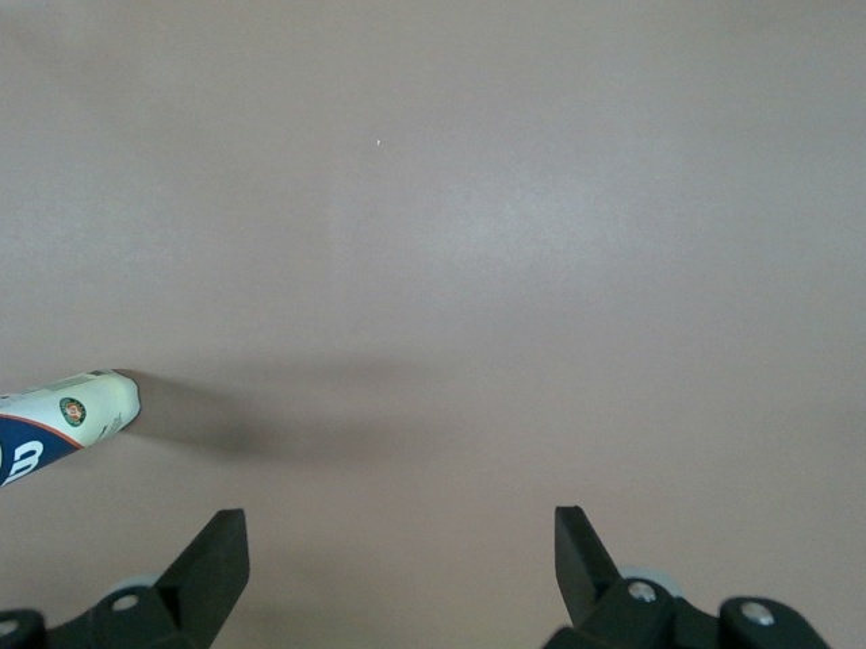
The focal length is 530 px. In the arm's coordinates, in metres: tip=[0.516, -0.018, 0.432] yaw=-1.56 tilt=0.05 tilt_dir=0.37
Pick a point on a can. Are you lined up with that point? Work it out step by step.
Can: pixel (52, 419)
Spot straight below the gripper: (429, 351)
Gap right in the picture ≈ -0.314 m
Gap up in the picture ≈ -0.035 m
Picture right, in the arm's axes = (cos(yaw), sin(yaw)) = (cos(-1.56), sin(-1.56)) = (0.011, -1.000)
Picture up, in the arm's axes = (-sin(yaw), cos(yaw)) = (1.000, 0.011)
Move = gap right * picture right + gap up * picture up = -0.314 * (0.011, -1.000) + (-0.035) * (1.000, 0.011) = (-0.038, 0.314) m
Target = tip + move = (0.516, -0.018) + (-0.038, 0.314) = (0.478, 0.296) m
Distance to move = sqrt((-0.038)^2 + 0.314^2) = 0.316 m
Lined up (within 0.02 m)? 0.316 >= 0.02, so no
